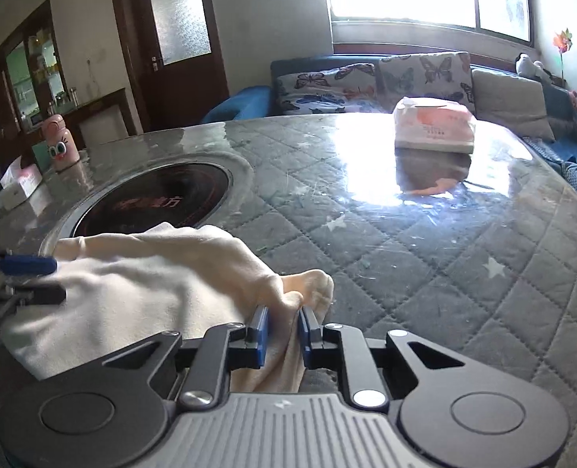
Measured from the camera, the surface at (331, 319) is 6.7 inches away.
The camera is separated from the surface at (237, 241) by 7.3 inches.
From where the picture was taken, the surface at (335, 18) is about 79.8 inches away.
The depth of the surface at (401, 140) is 14.8 inches.
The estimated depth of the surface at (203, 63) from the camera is 79.3 inches.
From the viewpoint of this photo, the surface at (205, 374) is 2.5 inches away.
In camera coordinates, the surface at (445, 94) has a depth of 57.7 inches.
